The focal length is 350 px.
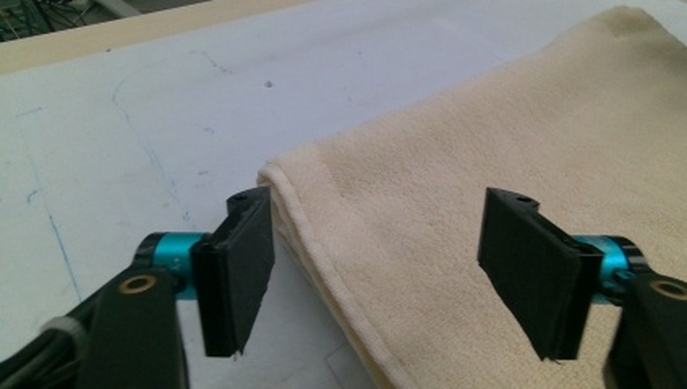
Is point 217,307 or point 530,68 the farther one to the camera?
point 530,68

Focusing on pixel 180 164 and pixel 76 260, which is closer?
pixel 76 260

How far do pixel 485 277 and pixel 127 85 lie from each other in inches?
9.78

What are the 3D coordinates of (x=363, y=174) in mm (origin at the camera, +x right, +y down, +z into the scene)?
(10, -10, 169)

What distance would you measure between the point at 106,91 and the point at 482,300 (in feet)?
0.84

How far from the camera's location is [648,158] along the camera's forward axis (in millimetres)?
208

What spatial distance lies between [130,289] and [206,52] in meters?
0.25

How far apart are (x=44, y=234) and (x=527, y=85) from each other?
27.9 cm

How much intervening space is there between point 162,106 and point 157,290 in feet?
0.65

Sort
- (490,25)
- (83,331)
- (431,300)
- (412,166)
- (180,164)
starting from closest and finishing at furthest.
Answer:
1. (83,331)
2. (431,300)
3. (412,166)
4. (180,164)
5. (490,25)

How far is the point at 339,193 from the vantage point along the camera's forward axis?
0.537 feet

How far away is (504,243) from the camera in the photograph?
9.1 cm

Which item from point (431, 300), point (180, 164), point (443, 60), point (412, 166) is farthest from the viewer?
point (443, 60)

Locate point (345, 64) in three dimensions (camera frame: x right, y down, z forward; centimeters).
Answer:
(0.2, -10.2, 27.4)

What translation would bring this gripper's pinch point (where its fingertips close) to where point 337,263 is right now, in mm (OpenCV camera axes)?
(-12, 20, 26)

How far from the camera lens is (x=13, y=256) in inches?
6.18

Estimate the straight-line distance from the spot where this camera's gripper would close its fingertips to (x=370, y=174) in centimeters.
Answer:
5.9

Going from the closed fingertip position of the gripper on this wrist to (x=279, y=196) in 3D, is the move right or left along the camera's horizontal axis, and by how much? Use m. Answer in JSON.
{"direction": "left", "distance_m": 0.037}

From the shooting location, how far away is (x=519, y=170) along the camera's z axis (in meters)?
0.19

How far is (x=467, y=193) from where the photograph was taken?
17.4 centimetres

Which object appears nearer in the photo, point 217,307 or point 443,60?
point 217,307

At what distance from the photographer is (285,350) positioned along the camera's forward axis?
5.68 inches

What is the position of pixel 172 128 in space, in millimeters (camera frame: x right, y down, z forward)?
(-105, -40, 214)

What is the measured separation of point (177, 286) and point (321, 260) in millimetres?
69

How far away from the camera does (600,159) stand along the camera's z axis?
202mm

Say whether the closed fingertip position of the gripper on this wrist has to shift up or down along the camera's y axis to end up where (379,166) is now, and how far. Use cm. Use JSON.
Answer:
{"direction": "up", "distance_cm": 2.1}

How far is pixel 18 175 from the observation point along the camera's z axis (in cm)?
18.3
